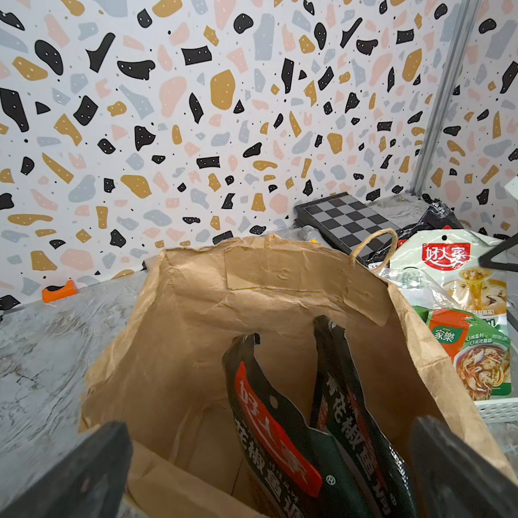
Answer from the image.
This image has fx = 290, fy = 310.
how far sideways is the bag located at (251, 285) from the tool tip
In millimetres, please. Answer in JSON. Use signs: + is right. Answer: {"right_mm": -18}
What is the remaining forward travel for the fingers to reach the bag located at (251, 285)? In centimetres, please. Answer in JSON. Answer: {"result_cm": 16.9}
